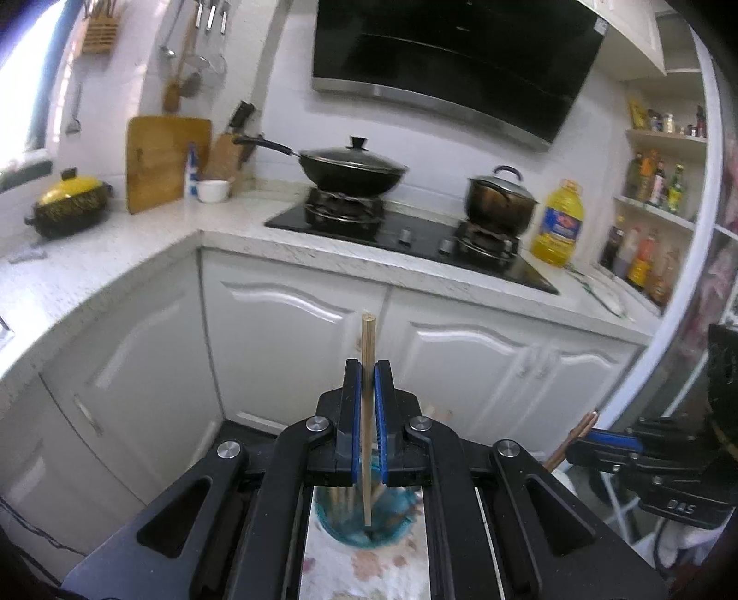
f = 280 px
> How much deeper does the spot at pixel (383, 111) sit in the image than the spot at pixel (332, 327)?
9.1 in
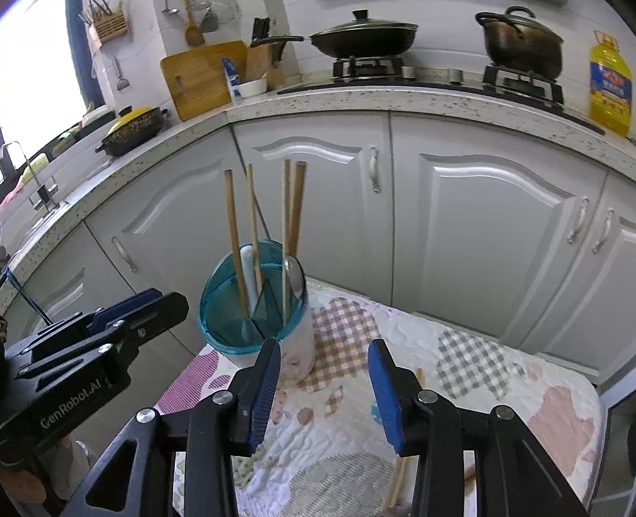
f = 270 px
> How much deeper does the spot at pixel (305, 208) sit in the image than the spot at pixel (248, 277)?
17.4 in
